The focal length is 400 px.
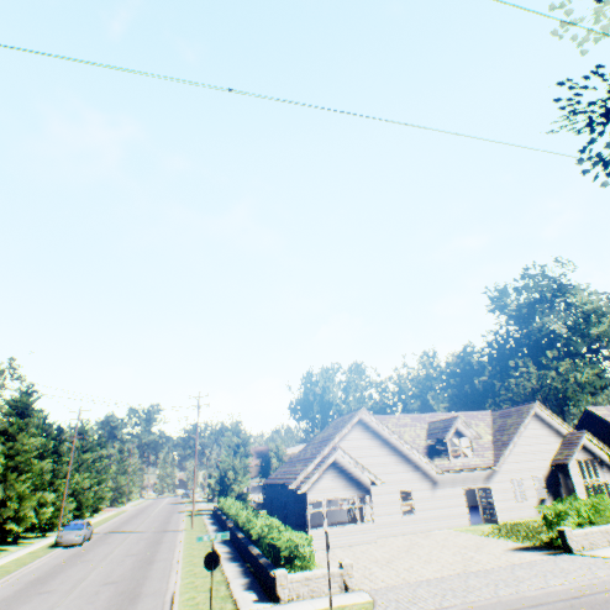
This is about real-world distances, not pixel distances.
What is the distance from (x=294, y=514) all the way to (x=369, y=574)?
830 cm

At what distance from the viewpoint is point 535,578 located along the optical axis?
14519mm

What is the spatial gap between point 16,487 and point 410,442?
3061 centimetres

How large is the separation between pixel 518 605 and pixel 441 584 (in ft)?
10.4

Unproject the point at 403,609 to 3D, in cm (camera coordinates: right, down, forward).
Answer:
(311, 943, 1282)

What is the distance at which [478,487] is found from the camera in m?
28.0

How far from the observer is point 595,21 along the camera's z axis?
7.54m

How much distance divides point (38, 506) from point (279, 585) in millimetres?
33857

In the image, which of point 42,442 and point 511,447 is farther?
point 42,442

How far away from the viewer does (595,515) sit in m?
19.4

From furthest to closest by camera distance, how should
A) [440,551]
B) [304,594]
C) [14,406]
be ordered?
1. [14,406]
2. [440,551]
3. [304,594]

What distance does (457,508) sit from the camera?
2731 cm

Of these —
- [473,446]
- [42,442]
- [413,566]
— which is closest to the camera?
[413,566]

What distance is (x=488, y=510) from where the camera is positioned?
89.3 feet

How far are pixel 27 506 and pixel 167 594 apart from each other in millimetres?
24201

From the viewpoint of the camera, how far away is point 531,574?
14.9m

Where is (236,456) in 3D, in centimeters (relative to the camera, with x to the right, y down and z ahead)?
(-938, 2087, 5700)

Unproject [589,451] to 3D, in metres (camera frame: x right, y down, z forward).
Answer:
(21.93, 11.10, 30.30)

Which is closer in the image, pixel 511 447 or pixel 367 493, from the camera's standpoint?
pixel 367 493

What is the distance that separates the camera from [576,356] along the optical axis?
73.5 metres

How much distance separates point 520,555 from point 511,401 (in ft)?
215

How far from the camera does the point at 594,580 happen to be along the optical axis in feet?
45.3

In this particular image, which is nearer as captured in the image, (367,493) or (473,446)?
(367,493)
